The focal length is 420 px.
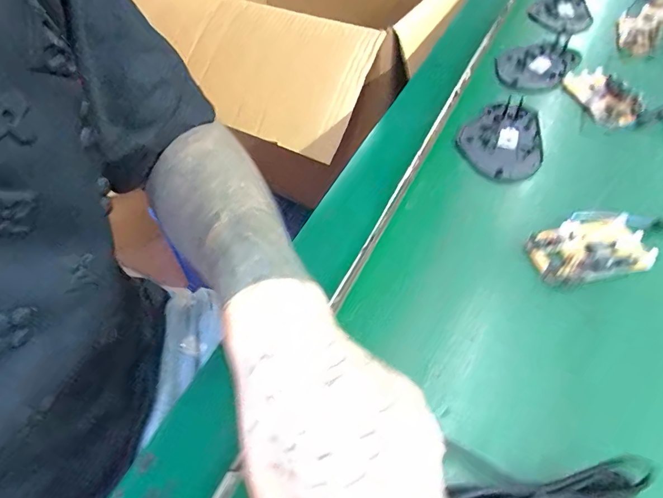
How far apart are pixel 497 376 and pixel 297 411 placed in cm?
35.7

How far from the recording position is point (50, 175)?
0.208m

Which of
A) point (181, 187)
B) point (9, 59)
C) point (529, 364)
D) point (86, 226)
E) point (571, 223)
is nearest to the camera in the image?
point (9, 59)

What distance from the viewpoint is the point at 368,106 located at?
598mm

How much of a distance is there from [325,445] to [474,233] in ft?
1.035

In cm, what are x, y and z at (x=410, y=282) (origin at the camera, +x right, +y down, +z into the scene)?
(9.3, 4.0, 49.8)

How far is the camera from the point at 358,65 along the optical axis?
0.521 meters

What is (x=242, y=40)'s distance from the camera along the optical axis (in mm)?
605

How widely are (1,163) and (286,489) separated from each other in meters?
0.184

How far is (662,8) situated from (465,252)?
0.436m

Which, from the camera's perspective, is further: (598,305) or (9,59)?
(598,305)

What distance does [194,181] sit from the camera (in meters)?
0.269

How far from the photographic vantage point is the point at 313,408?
16.6 centimetres

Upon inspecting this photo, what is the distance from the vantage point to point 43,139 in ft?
0.652

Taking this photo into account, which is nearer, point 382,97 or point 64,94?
point 64,94

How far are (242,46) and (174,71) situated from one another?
1.204 ft

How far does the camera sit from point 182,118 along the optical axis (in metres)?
0.294

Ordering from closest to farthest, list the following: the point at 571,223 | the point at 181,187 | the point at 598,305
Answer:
the point at 181,187 < the point at 571,223 < the point at 598,305

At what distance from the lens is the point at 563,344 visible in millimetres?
414

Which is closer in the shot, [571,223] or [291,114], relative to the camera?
[571,223]

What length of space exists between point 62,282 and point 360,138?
18.56 inches

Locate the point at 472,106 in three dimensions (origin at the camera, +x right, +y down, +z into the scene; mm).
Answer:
(146, -148, 432)

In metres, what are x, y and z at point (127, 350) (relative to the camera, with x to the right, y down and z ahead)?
(-0.166, 0.083, 0.342)
